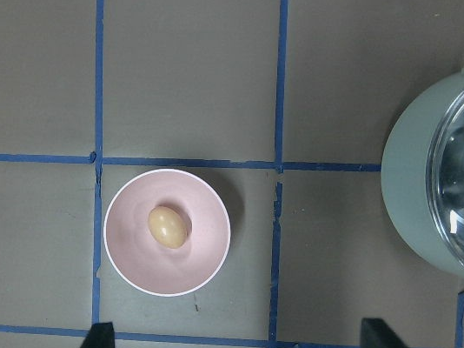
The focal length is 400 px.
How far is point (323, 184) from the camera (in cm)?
52.3
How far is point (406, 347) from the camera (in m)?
0.12
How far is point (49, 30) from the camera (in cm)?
53.9
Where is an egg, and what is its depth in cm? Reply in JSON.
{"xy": [167, 225], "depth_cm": 50.0}
